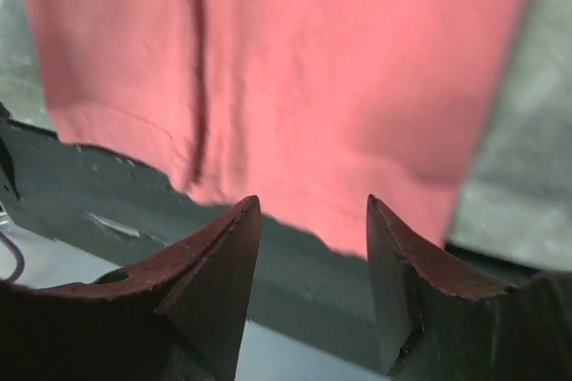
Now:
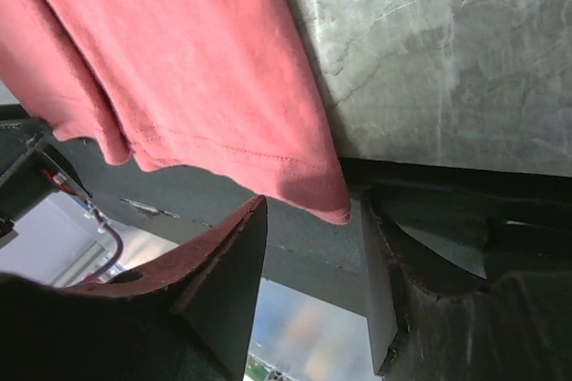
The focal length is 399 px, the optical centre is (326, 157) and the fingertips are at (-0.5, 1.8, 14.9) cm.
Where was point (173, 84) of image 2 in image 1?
[310, 140]
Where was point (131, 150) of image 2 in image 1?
[197, 182]
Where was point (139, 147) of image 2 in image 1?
[212, 183]
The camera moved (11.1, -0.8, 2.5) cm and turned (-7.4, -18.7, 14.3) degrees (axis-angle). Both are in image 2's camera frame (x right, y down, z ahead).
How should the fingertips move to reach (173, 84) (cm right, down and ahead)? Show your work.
Match in image 1: (310, 140)
Lens distortion: small
Without the rotation = (310, 140) rotated by (7.4, 18.7, -14.3) degrees = (432, 74)
Parallax in x = 432 − 173 = 259 px
Pixels from centre = 432 − 326 = 106 px
Depth = (focal length × move right − pixels from centre × move ahead) / parallax = (399 × 11.1 − 106 × 2.5) / 259 = (4428.9 − 265) / 259 = 4163.9 / 259 = 16.1 cm
Right of the camera = (x − centre x) × depth / focal length = (173 − 326) × 16.1 / 399 = -6.2 cm
Down from the camera = (y − centre y) × depth / focal length = (84 − 157) × 16.1 / 399 = -2.9 cm
Offset = (right, down, depth) − fingertips = (-6.2, -2.9, 16.1) − (-0.5, 1.8, 14.9) = (-5.7, -4.7, 1.2) cm
Would closing now pinch that exact spot? no
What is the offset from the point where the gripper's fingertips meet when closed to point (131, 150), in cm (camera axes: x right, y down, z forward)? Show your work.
Match in image 1: (197, 182)
Lens distortion: small
Without the rotation = (197, 182) rotated by (7.4, 18.7, -14.3) degrees = (334, 144)
Parallax in x = 334 − 131 = 203 px
Pixels from centre = 334 − 326 = 8 px
Depth = (focal length × move right − pixels from centre × move ahead) / parallax = (399 × 11.1 − 8 × 2.5) / 203 = (4428.9 − 20) / 203 = 4408.9 / 203 = 21.7 cm
Right of the camera = (x − centre x) × depth / focal length = (131 − 326) × 21.7 / 399 = -10.6 cm
Down from the camera = (y − centre y) × depth / focal length = (150 − 157) × 21.7 / 399 = -0.4 cm
Offset = (right, down, depth) − fingertips = (-10.6, -0.4, 21.7) − (-0.5, 1.8, 14.9) = (-10.1, -2.2, 6.8) cm
Would closing now pinch that exact spot? no
